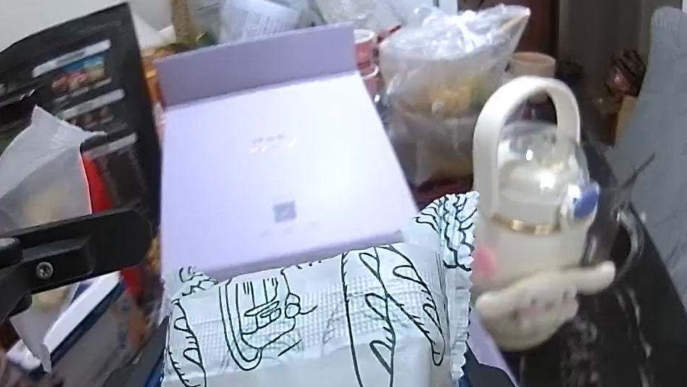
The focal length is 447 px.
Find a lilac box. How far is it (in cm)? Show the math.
Location: (275, 159)
Edges: (162, 174), (384, 129)
Size in pixels = sqrt((384 - 162)^2 + (174 - 129)^2) = 227 px
Actual size: about 22.1 cm
Distance = focal length * actual size / size in pixels = 447 * 22.1 / 227 = 43.5 cm
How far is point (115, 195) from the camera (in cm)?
44.2
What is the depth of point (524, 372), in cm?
29.2
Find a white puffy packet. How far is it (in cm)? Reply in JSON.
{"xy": [311, 384], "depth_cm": 7.1}
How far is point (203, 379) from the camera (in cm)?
8.1
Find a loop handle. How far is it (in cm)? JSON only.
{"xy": [484, 147], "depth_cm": 24.5}
